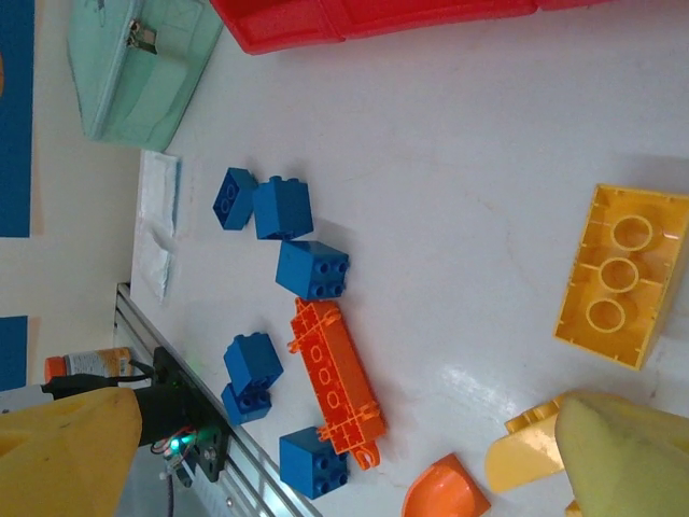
### How far back from the lens is the mint green case at (135, 75) (centimeters)?
Roughly 42.9 cm

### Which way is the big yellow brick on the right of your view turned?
It is turned so that its hollow underside, with three round tubes, is showing.

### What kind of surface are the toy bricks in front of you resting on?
A white tabletop

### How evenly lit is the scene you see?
It is fairly evenly lit, with soft shadows and a faint glare on the surface near the bottom.

### Distance of the spot at (606, 410) from camera < 20 cm?
Yes

### Could you estimate how far the spot at (315, 131) is from the camera (centimeters)?
Roughly 32.2 cm

### How far away does the orange arch at (447, 490) sit from the point where this was shot (centimeters)?
Roughly 22.3 cm

